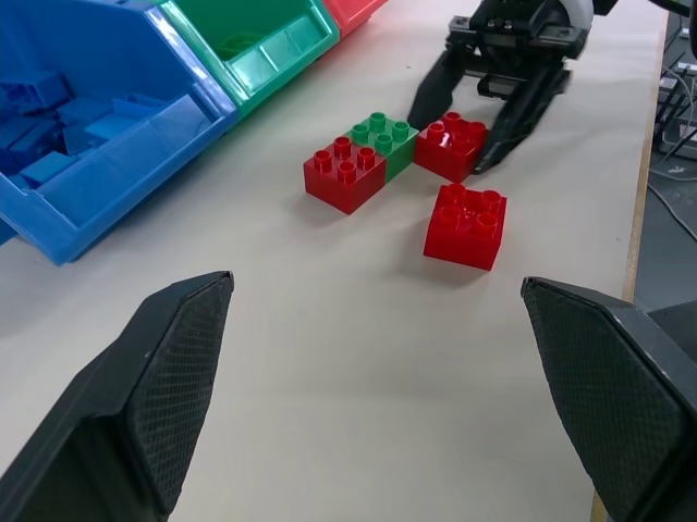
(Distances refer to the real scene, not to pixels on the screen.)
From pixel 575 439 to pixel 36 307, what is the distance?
21.9 cm

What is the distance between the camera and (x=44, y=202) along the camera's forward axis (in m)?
0.171

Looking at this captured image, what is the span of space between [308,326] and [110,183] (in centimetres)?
10.7

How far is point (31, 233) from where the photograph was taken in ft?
0.575

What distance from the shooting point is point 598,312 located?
0.244ft

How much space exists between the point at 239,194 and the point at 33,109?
14.3 centimetres

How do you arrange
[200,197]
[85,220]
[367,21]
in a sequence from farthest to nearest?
[367,21], [200,197], [85,220]

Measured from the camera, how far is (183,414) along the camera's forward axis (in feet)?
0.234

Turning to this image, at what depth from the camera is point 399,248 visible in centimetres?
20.8

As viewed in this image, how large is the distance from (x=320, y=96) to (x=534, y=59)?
14.2 cm

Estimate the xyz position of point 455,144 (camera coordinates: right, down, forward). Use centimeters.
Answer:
(5.7, -6.3, 22.8)

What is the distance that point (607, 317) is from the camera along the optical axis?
7.3cm

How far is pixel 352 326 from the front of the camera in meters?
0.177

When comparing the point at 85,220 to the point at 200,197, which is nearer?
the point at 85,220

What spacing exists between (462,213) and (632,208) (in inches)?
3.80

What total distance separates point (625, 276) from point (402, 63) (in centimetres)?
23.3

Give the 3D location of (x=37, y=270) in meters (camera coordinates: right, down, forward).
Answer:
(-0.153, 0.004, 0.210)

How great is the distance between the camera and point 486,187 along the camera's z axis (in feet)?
0.765

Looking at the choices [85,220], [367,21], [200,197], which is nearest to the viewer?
[85,220]

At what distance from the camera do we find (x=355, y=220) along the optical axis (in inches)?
8.79

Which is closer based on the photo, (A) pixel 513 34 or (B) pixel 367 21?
(A) pixel 513 34

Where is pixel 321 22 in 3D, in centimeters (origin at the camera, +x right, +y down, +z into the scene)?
(-1.7, -16.3, 28.9)
